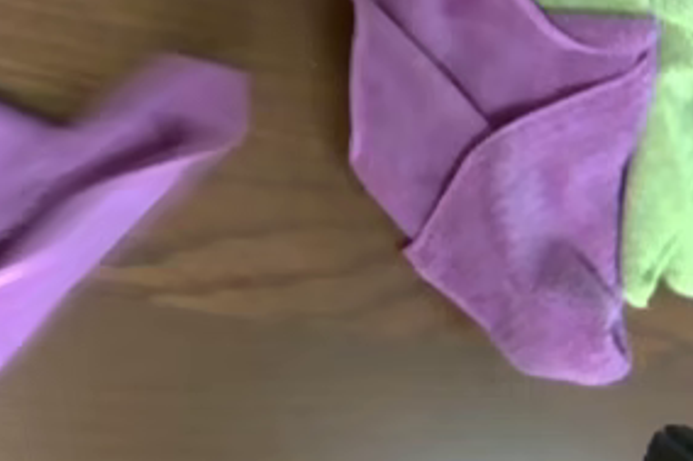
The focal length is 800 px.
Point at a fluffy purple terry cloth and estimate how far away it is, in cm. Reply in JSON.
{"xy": [496, 89], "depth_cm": 38.7}
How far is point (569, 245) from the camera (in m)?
0.39
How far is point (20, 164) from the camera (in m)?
0.32
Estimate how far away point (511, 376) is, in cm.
43.8
